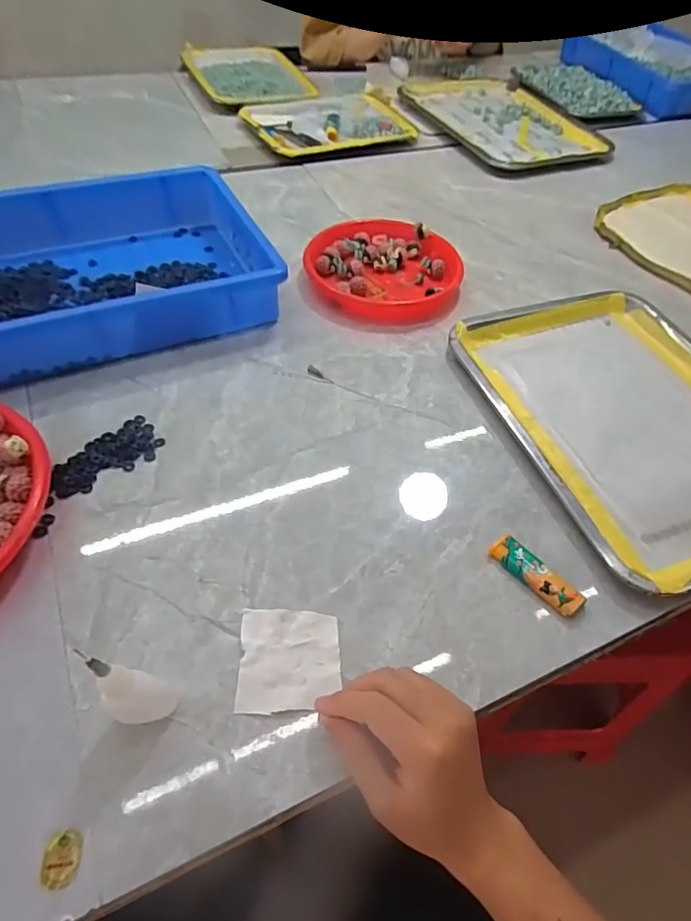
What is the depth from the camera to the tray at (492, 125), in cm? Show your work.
Edge pixels: (398, 88), (613, 148)
True size across the line of sight ≈ 40.1 cm
Apparent size = √((613 - 398)² + (148 - 88)²) = 223 px
Focal length ≈ 500 px
Distance from the camera = focal length × true size / apparent size = 500 × 40.1 / 223 = 89.9 cm
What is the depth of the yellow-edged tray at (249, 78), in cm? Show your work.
Edge pixels: (181, 54), (318, 93)
True size across the line of sight ≈ 25.8 cm
Apparent size = √((318 - 181)² + (93 - 54)²) = 142 px
Distance from the camera = focal length × true size / apparent size = 500 × 25.8 / 142 = 90.8 cm
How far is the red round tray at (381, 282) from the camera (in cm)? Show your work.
Edge pixels: (303, 268), (464, 268)
True size across the line of sight ≈ 19.0 cm
Apparent size = 464 - 303 = 161 px
Distance from the camera = focal length × true size / apparent size = 500 × 19.0 / 161 = 59.0 cm
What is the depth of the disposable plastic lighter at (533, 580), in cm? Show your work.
Edge pixels: (494, 542), (579, 612)
True size across the line of sight ≈ 8.4 cm
Apparent size = √((579 - 494)² + (612 - 542)²) = 110 px
Distance from the camera = focal length × true size / apparent size = 500 × 8.4 / 110 = 38.2 cm
